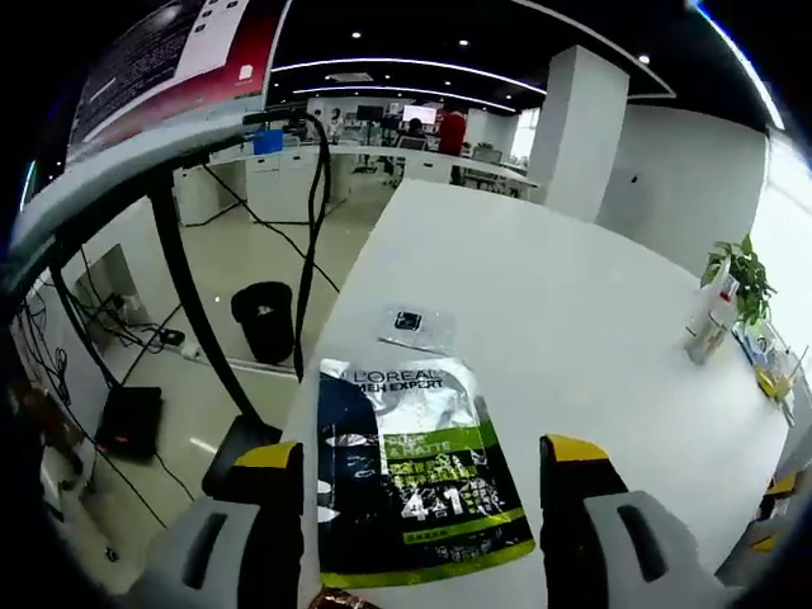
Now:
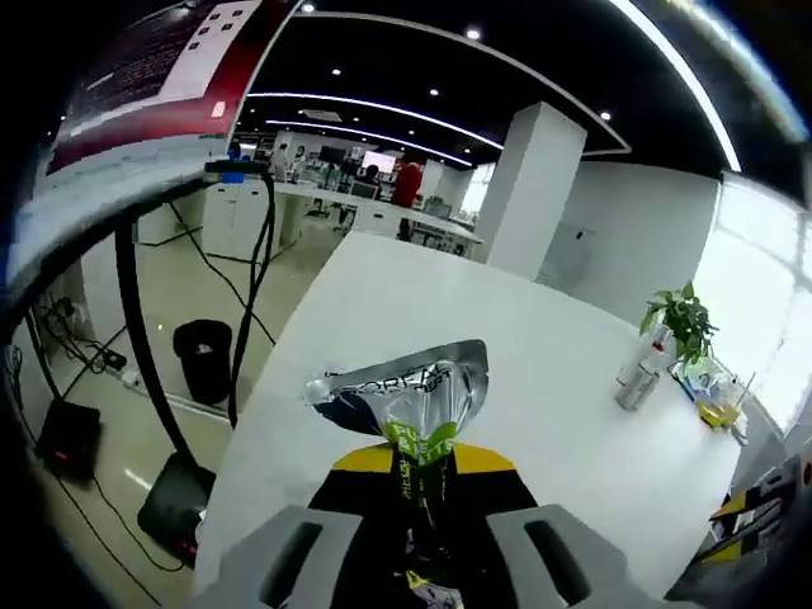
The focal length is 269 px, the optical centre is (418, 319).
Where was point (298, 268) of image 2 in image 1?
[352, 223]
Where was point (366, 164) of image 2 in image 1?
[406, 118]
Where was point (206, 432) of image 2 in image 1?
[271, 390]
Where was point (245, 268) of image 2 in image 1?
[298, 227]
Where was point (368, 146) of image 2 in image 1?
[406, 100]
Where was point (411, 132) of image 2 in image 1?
[448, 83]
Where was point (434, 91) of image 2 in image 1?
[464, 42]
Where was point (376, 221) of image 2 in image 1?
[426, 170]
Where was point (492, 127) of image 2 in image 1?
[531, 73]
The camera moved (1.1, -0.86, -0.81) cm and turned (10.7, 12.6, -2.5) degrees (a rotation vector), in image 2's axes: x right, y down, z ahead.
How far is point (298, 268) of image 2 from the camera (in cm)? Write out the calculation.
In image 1: (352, 223)
Lens distortion: too large to triangulate
Estimated depth ≈ 242.7 cm
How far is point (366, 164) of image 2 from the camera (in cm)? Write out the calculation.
In image 1: (406, 118)
Lens distortion: too large to triangulate
Estimated depth ≈ 448.7 cm
